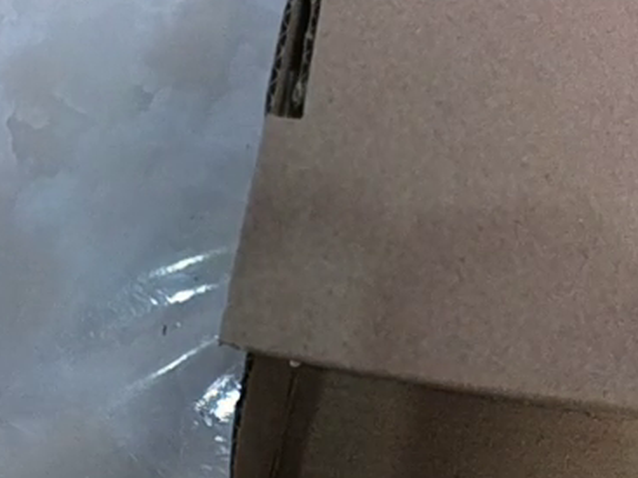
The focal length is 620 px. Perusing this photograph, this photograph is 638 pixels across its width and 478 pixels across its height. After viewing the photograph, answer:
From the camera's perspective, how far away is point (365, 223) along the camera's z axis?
77mm

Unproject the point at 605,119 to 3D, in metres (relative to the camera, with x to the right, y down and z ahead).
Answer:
(0.039, -0.016, 0.076)

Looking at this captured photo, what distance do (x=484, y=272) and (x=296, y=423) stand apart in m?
0.055

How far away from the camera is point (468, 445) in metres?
0.108

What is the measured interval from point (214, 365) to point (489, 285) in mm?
69

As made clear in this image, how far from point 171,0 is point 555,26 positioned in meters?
0.104

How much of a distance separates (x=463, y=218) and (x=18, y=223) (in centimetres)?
10.7

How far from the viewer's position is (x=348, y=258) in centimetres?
7.7

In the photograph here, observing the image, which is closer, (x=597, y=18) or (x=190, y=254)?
(x=597, y=18)

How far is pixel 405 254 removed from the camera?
0.076 meters

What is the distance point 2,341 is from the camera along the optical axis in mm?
128

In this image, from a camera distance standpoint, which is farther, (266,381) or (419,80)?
(266,381)

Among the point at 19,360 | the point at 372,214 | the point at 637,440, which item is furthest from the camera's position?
the point at 19,360

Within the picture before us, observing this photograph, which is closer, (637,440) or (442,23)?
(442,23)

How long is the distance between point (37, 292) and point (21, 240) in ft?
0.046

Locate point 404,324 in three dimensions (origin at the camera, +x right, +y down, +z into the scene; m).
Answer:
(0.010, 0.010, 0.074)

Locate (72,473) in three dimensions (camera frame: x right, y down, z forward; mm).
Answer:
(-52, 52, 120)

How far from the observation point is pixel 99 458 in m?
0.120

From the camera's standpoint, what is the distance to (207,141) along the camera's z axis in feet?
0.448

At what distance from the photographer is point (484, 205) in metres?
0.075

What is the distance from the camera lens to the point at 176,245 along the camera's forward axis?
131 millimetres

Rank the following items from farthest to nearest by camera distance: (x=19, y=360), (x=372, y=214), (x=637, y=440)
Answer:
(x=19, y=360), (x=637, y=440), (x=372, y=214)
